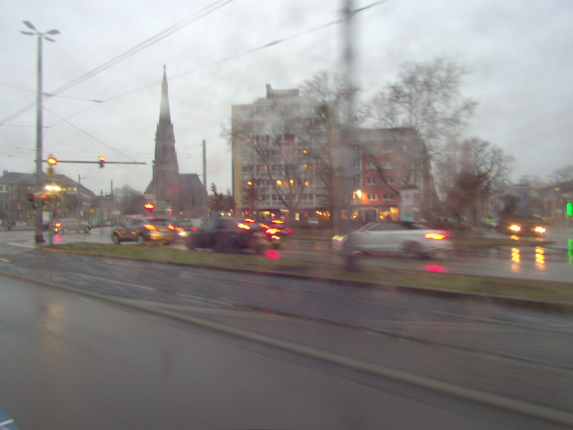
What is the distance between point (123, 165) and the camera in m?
27.6

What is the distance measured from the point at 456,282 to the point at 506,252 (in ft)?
96.0

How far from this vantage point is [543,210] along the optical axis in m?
31.1

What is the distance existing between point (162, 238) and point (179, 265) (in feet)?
26.6

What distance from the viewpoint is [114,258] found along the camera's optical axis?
1308 centimetres

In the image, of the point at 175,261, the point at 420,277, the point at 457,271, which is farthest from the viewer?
the point at 175,261

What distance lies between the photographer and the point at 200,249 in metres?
14.9

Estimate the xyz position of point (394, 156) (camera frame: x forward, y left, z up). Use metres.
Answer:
(67.04, -19.67, 10.45)

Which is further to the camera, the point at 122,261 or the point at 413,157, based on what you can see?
the point at 413,157

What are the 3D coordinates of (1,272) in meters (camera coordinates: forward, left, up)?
(9.43, 7.98, -1.57)

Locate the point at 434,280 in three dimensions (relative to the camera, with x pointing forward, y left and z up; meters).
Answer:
(7.83, -3.11, -1.34)

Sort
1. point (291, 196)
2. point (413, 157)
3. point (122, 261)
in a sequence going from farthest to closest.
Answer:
point (291, 196) > point (413, 157) > point (122, 261)

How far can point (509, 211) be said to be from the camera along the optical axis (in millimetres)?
32527

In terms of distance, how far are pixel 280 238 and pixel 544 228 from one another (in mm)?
27134

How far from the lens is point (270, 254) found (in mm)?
14966

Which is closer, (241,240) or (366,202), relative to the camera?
(241,240)

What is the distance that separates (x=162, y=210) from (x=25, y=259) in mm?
43293

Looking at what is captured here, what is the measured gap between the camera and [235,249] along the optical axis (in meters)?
13.9

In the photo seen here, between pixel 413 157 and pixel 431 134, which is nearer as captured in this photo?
pixel 431 134

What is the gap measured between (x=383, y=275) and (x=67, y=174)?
17.3 metres

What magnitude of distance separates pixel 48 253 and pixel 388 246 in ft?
50.5

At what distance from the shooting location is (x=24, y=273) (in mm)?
9648

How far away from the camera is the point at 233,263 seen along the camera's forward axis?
10685mm
